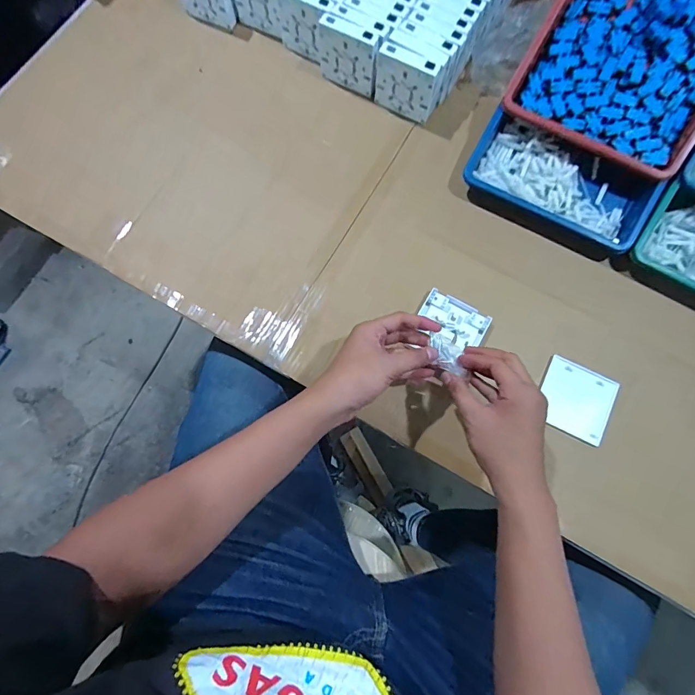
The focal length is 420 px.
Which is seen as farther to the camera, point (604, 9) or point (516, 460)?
point (604, 9)

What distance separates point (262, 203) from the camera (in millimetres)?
594

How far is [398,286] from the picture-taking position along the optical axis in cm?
57.9

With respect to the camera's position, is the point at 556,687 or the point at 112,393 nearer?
the point at 556,687

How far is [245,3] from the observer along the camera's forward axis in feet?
2.082

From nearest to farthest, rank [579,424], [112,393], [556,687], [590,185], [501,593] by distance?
1. [556,687]
2. [501,593]
3. [579,424]
4. [590,185]
5. [112,393]

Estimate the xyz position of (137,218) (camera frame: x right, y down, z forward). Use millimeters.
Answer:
(-298, -183, 593)

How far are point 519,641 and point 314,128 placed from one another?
64.6 cm

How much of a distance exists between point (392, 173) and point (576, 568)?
0.570m

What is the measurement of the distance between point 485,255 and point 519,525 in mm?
357

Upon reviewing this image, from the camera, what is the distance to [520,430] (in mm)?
387

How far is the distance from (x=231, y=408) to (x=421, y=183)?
0.408 meters

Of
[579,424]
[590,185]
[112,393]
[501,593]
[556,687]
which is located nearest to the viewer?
[556,687]

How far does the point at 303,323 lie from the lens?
0.550 metres

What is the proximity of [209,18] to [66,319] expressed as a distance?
1018 mm

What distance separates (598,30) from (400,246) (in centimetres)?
36.6

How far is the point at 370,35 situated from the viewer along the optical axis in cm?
55.9

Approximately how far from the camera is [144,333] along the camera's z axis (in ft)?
4.246

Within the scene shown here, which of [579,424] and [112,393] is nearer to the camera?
[579,424]

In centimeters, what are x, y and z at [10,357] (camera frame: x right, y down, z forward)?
(-103.0, 3.1, 127.2)

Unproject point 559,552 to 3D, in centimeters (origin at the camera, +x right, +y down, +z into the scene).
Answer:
(18.5, 17.8, 36.3)

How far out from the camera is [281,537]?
440mm

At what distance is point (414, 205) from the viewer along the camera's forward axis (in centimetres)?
59.1
